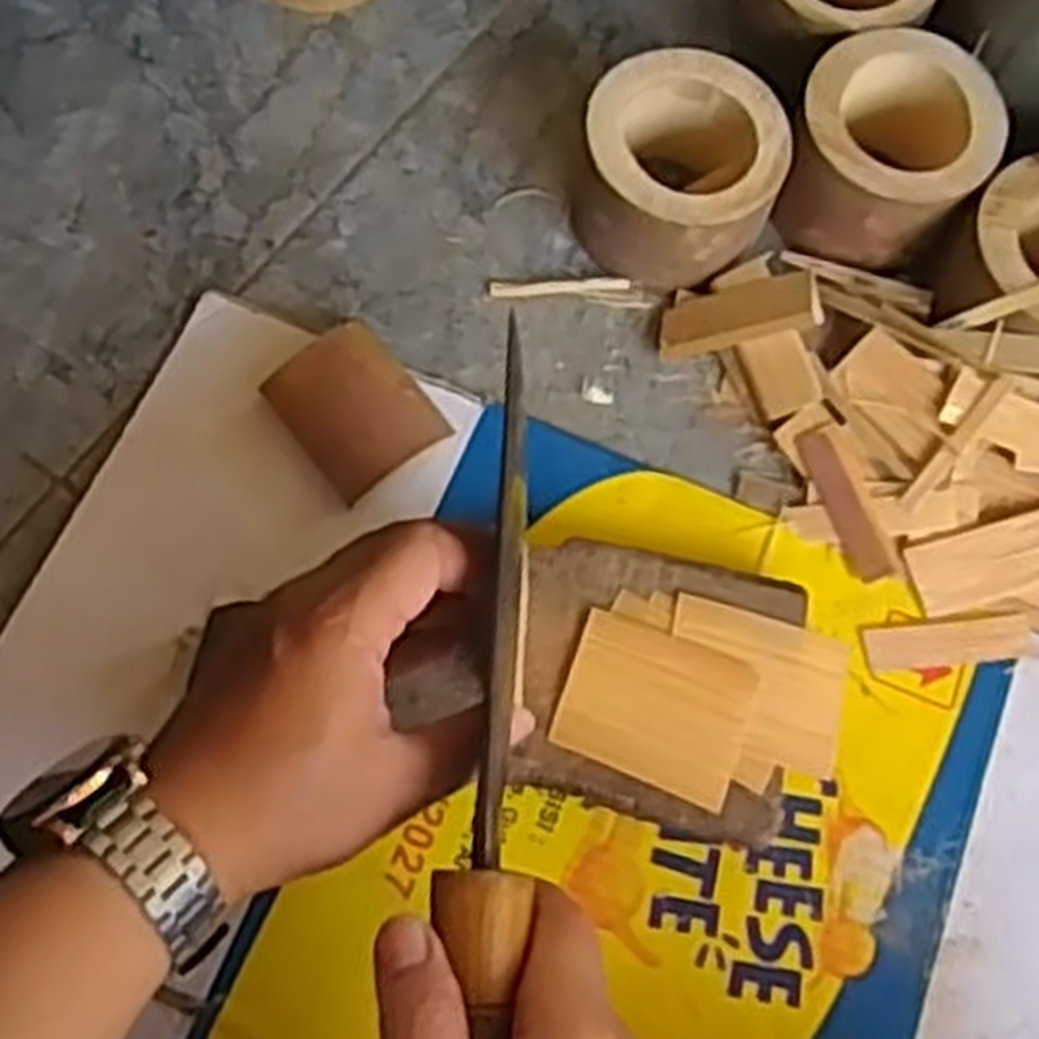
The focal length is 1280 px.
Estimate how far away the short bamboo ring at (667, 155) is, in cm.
60.2
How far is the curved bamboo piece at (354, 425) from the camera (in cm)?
57.1
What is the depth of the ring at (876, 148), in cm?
60.1
